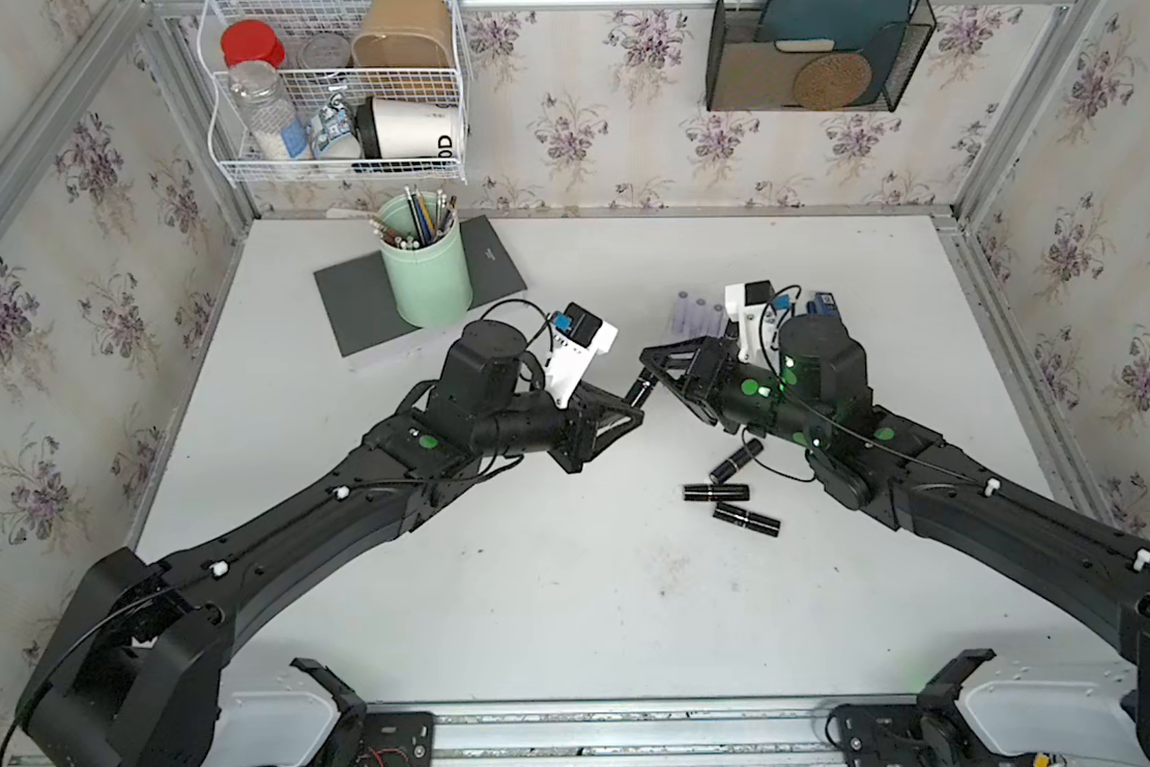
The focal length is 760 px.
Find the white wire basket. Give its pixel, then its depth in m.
(335, 88), 0.957 m
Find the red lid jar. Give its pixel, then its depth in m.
(242, 40), 0.926 m
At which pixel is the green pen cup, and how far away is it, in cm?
(424, 246), 92.0 cm
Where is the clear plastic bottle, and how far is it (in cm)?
(264, 117), 92.8 cm
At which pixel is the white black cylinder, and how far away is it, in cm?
(387, 129), 94.0 cm
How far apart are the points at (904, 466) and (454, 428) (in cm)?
35.9
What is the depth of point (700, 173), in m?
1.223
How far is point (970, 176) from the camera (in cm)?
122.4
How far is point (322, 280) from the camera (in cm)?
109.3
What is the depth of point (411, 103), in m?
0.977
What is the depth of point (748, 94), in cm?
100.6
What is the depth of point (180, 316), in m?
1.084
